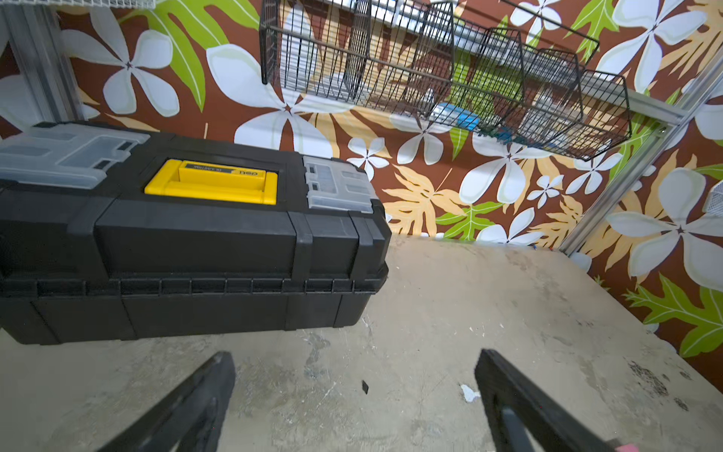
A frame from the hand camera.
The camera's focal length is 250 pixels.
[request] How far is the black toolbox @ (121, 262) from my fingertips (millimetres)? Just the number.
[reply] 259
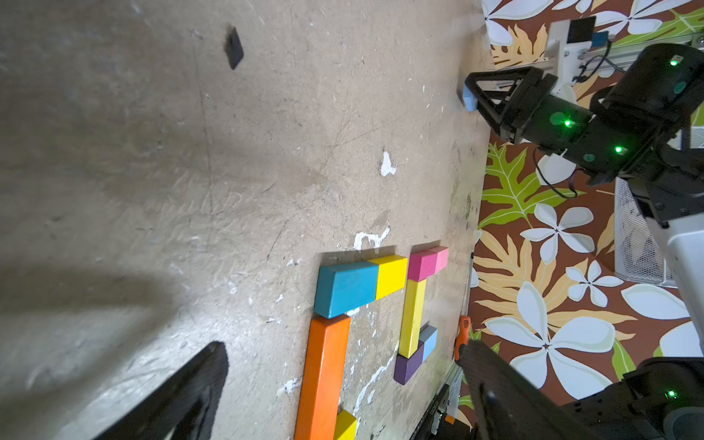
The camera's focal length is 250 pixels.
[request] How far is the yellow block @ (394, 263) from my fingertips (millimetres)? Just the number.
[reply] 143
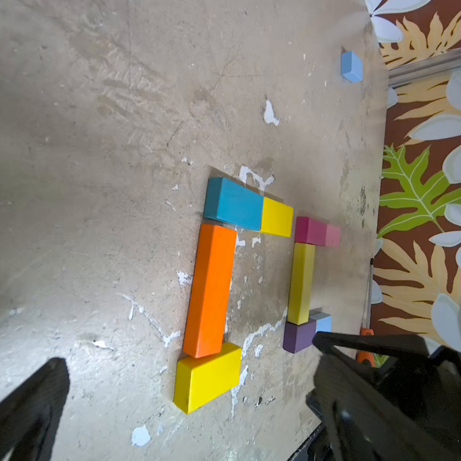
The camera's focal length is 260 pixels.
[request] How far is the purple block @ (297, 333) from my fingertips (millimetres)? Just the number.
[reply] 243
